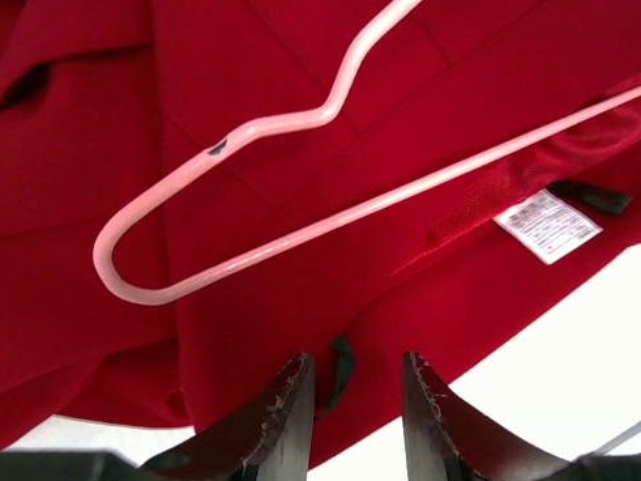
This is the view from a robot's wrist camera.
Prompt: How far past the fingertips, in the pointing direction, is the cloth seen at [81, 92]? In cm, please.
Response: Something like 10.3 cm.

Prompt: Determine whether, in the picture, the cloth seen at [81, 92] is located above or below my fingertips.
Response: In the picture, the cloth seen at [81, 92] is above the fingertips.

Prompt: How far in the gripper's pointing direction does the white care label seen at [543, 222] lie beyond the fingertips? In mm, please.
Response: Close to 76 mm.

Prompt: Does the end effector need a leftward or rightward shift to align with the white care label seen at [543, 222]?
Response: Hmm, right.

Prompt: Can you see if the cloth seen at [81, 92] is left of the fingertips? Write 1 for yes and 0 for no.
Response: 1

